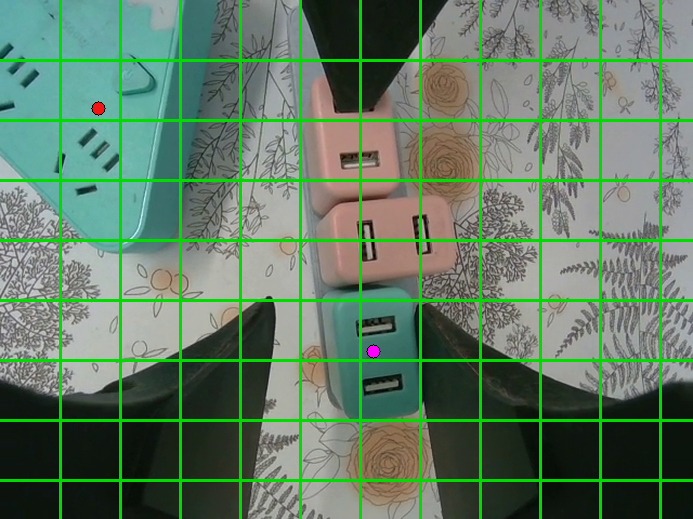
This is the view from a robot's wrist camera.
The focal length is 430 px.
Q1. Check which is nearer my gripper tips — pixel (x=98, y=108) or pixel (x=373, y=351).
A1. It would be pixel (x=373, y=351).

